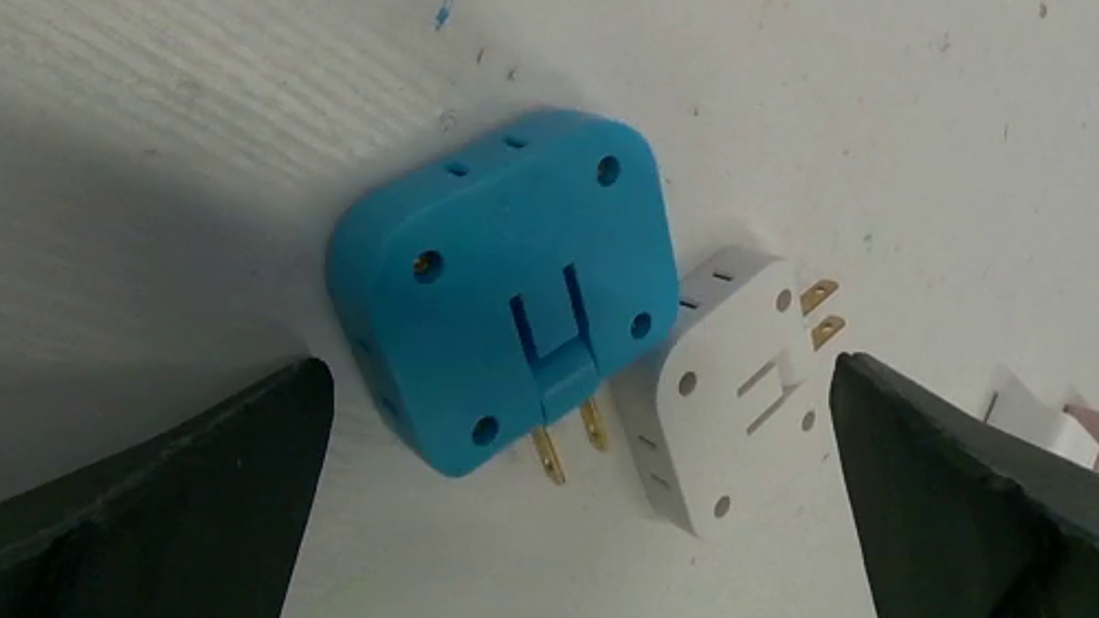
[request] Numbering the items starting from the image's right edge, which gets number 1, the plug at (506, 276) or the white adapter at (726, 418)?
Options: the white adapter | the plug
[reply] the white adapter
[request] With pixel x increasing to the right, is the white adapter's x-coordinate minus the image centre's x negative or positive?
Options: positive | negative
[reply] positive
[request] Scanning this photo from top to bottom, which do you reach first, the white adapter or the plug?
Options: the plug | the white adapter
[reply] the plug
